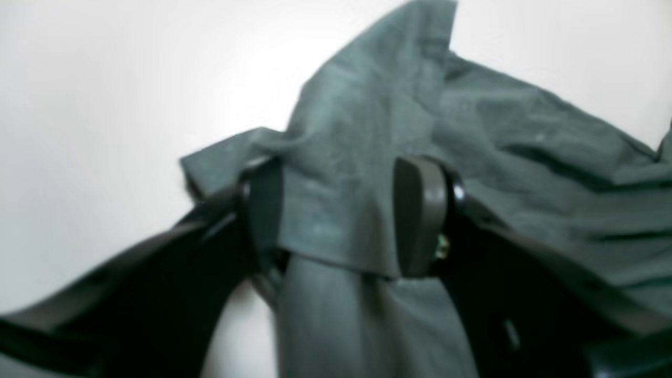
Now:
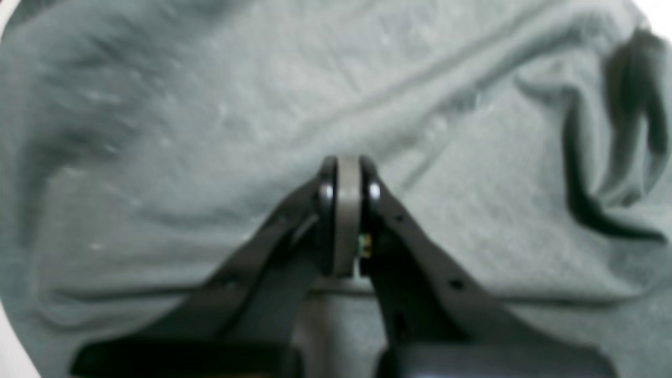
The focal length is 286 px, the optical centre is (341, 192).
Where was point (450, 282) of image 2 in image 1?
on the gripper
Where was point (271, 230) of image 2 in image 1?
on the gripper
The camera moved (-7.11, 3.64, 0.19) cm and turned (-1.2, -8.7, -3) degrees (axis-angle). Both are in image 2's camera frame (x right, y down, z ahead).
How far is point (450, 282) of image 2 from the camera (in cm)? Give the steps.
Match in image 1: it moves with the camera, so can't triangulate
Depth ≈ 6.4 cm
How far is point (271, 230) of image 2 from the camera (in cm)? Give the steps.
Match in image 1: it moves with the camera, so can't triangulate
Depth ≈ 7.9 cm
